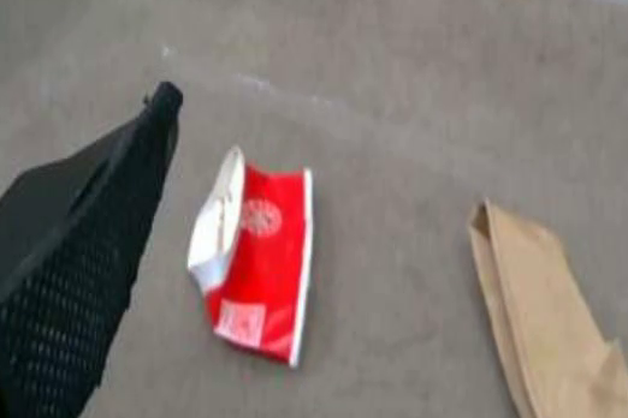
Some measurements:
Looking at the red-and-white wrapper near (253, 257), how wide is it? ~10.5 centimeters
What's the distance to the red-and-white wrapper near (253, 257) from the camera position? ~50.1 centimeters
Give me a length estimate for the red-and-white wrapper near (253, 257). ~15.5 centimeters
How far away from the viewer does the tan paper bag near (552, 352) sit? ~44.7 centimeters
